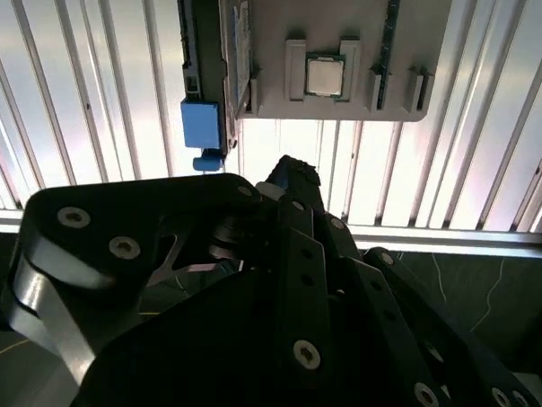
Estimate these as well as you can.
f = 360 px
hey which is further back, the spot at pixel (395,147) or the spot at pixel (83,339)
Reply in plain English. The spot at pixel (395,147), it's more distant.
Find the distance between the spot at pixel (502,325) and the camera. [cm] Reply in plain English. About 170.9 cm.
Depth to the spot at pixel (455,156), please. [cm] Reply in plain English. The depth is 37.3 cm.
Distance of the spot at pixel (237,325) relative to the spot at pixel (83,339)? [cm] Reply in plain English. Just about 2.8 cm.
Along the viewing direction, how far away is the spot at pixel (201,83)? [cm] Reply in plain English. That's 19.2 cm.
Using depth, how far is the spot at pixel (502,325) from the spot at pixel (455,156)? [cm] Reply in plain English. ~174.7 cm
